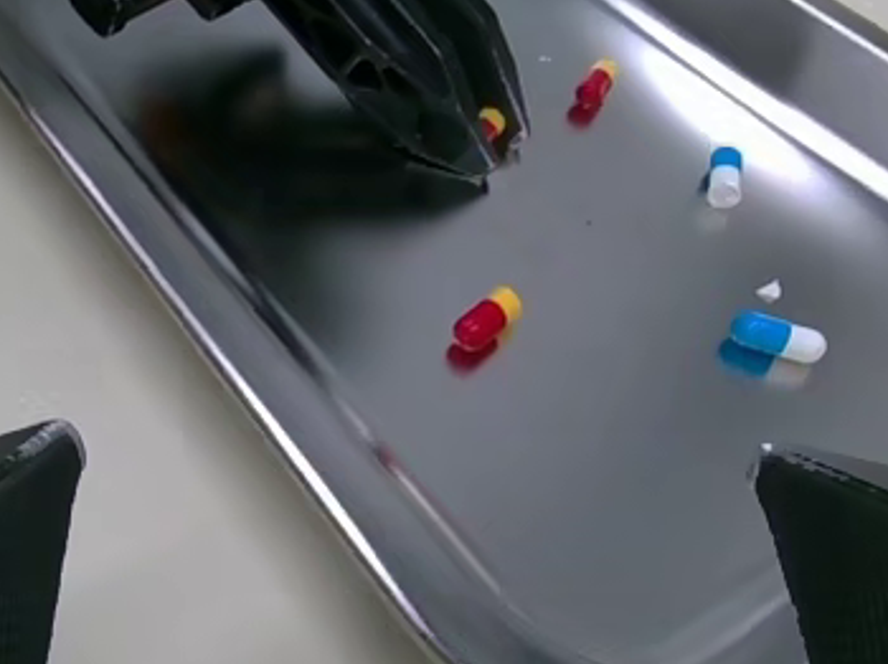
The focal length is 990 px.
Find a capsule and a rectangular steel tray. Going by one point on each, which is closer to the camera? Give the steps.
Capsule: at (754, 328), depth ≈ 20.5 cm
Rectangular steel tray: at (544, 503), depth ≈ 17.9 cm
Comparison: 17.9 < 20.5
Answer: rectangular steel tray
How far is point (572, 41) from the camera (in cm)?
28.3
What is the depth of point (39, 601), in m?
0.089
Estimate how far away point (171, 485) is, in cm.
16.9
